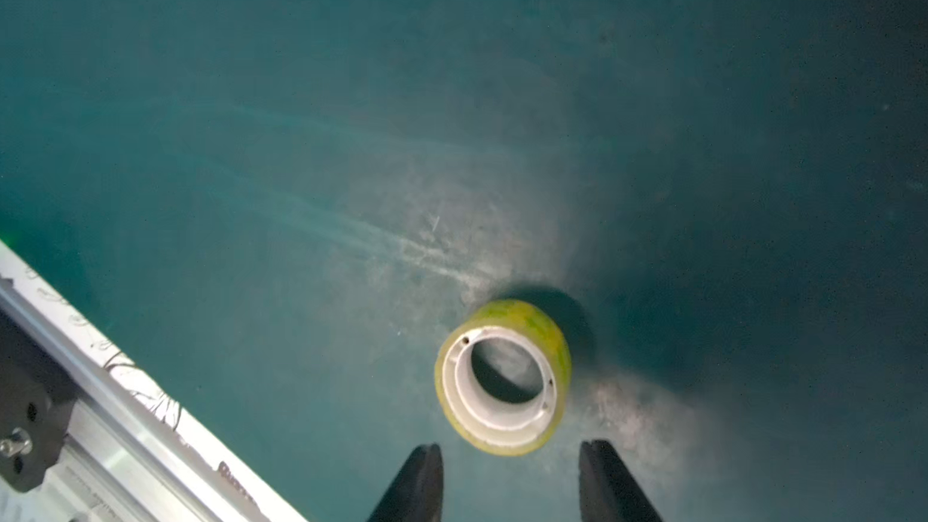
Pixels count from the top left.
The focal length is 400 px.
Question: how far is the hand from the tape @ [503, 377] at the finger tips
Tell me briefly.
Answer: approx 43 mm

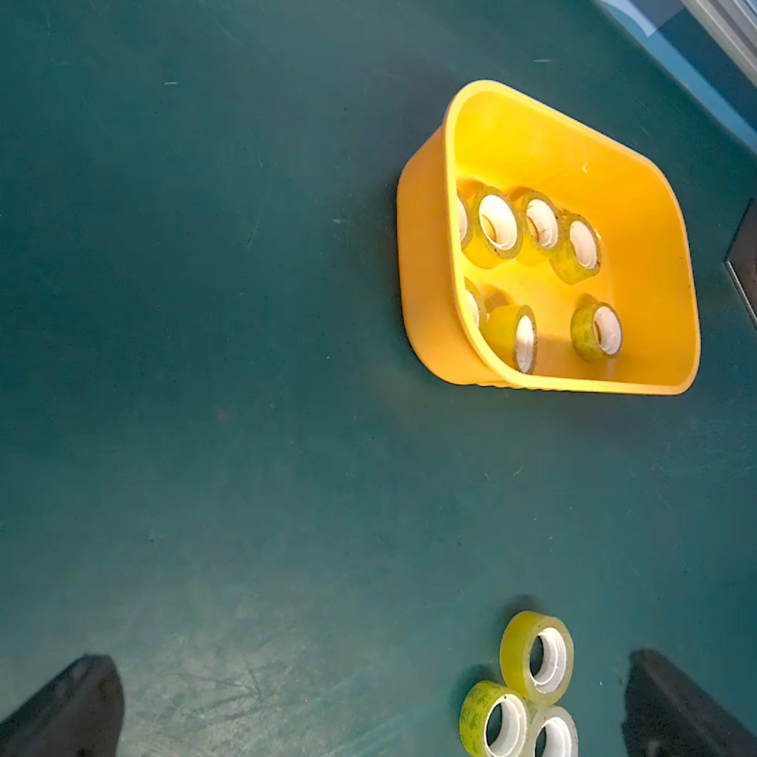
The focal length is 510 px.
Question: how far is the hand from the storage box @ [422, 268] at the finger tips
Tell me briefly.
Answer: approx 206 mm

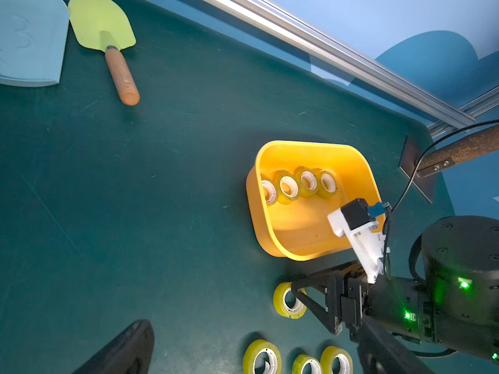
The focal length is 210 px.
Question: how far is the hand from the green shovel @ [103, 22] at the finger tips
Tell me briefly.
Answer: approx 405 mm

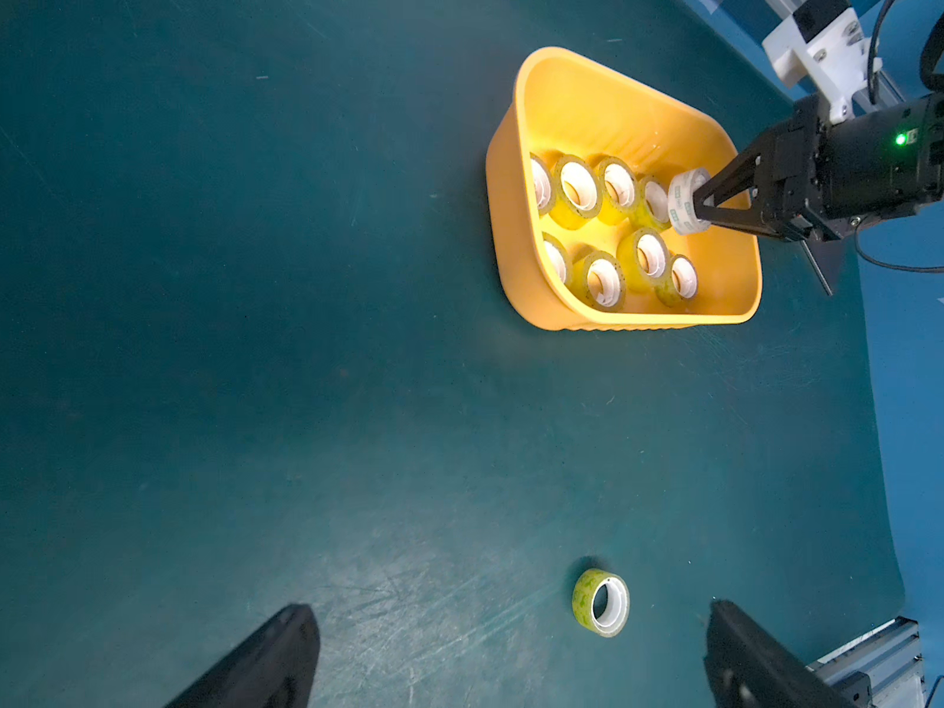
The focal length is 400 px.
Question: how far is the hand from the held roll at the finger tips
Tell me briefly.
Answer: approx 335 mm

